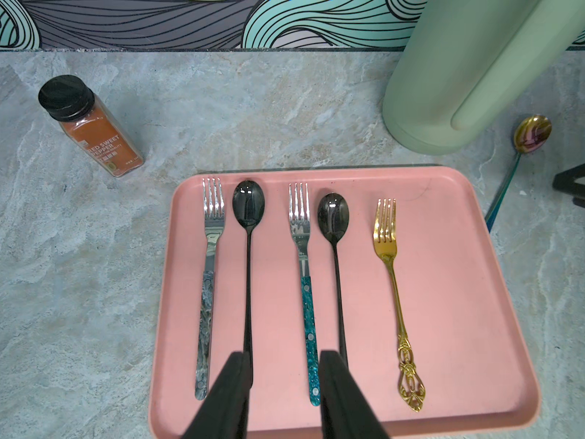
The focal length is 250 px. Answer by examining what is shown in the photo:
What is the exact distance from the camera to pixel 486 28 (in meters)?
0.21

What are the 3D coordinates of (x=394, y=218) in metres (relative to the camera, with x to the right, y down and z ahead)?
(0.127, -0.001, 0.311)

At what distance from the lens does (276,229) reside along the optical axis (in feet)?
0.98

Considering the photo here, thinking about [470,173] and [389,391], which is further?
[470,173]

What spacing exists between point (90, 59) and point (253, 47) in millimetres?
265

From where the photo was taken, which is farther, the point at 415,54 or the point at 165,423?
the point at 415,54

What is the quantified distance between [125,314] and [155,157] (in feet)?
0.61

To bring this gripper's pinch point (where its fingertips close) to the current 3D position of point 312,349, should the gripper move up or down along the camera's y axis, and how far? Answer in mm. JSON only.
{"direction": "down", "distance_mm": 73}

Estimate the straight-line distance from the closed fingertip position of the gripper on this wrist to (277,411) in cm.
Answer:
18.7

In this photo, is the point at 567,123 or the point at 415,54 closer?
the point at 415,54

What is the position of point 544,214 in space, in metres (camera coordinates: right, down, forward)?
(0.324, -0.006, 0.326)

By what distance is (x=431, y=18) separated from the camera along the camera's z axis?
9.78 inches

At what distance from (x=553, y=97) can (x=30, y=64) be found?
82.9 cm

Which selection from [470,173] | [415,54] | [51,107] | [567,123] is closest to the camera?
[51,107]

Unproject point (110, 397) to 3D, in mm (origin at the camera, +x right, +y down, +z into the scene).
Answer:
(-178, 163, 233)

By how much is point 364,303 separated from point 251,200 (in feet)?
0.56

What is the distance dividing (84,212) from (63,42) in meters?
0.30

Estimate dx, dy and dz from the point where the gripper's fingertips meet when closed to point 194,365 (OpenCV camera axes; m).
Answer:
(-0.097, 0.088, 0.151)

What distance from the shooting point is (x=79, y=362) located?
0.24 metres

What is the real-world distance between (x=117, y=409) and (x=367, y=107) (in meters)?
0.46

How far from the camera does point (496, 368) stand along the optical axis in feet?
0.85

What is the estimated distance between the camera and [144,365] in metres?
0.24

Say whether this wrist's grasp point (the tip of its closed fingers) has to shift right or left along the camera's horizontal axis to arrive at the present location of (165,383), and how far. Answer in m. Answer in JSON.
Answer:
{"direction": "left", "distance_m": 0.124}

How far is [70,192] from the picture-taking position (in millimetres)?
304

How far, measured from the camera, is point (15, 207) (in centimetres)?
29.4

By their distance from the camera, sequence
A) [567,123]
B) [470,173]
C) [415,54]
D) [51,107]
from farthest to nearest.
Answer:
[567,123] → [470,173] → [415,54] → [51,107]

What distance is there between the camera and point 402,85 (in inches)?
12.11
